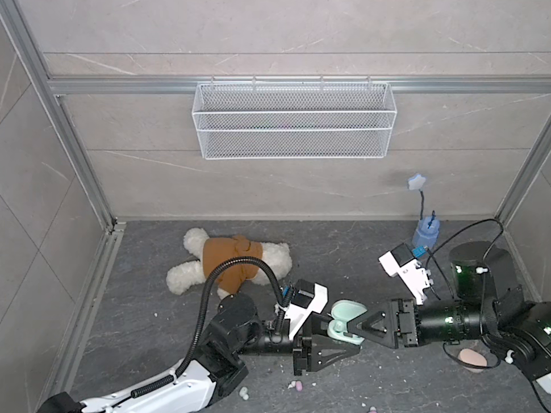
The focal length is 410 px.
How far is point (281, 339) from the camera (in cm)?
64.0
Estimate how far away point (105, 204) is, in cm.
120.6
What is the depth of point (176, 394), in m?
0.540
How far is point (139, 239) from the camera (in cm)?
119.0
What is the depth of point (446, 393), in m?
0.898
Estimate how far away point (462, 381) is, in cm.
92.1
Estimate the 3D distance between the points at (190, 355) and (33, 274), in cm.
53.5
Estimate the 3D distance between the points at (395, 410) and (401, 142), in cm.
64.8
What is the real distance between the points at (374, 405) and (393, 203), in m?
0.601
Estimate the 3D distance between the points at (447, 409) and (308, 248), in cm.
53.1
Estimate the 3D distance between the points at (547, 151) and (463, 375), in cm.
62.0
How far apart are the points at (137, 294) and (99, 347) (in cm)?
16.0
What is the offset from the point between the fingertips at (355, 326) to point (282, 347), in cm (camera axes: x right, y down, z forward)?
-11.3, 3.5, 0.9
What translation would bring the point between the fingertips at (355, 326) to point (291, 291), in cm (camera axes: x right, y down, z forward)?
-9.9, -5.7, -4.0
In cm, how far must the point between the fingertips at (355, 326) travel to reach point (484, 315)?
19.2
